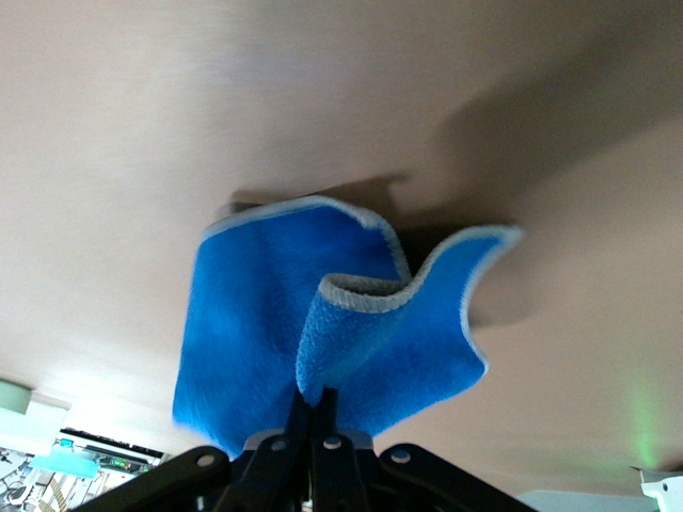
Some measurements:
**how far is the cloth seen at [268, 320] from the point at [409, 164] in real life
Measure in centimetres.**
8.9 cm

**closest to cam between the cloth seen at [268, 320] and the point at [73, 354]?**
The cloth seen at [268, 320] sits closer.

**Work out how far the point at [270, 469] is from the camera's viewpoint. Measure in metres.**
Depth: 0.104 m.

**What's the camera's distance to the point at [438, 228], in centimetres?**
The point at [438, 228] sits about 18.9 cm away.

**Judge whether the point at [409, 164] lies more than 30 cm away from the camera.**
no

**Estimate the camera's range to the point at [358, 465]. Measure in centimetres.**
Around 11.0 cm.

